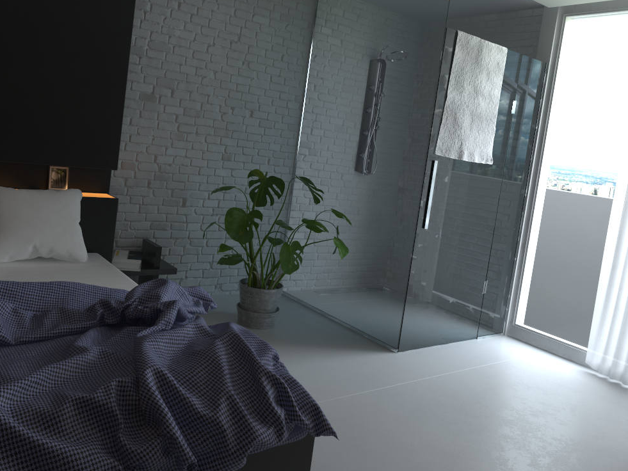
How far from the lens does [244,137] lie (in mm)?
4323

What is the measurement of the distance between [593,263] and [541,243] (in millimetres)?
407

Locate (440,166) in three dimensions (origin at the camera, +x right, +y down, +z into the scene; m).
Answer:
(0.82, -0.45, 3.64)

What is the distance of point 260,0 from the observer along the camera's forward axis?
4147 mm

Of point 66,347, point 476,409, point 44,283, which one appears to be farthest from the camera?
point 476,409

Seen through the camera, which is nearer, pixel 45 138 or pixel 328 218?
pixel 45 138

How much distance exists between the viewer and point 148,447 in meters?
1.43

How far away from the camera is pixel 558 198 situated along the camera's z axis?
13.8ft

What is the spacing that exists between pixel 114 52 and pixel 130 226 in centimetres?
118

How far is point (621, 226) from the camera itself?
368 cm

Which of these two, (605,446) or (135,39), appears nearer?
(605,446)

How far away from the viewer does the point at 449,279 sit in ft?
12.9

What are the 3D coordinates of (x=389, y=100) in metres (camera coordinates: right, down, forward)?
(0.52, -0.93, 3.81)

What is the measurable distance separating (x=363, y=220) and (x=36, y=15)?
2421 millimetres

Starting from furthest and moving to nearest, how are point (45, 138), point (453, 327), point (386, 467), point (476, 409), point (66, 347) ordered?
point (453, 327), point (45, 138), point (476, 409), point (386, 467), point (66, 347)

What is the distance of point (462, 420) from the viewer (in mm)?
2934

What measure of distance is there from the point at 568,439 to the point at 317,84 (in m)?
2.96

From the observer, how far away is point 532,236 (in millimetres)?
4343

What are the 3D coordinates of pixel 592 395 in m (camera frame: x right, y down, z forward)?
(1.67, 0.95, 3.51)

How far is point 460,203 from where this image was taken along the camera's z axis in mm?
3849

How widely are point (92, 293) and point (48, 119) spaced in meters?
1.55

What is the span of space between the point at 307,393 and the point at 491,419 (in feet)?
5.18

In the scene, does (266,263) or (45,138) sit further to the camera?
(266,263)
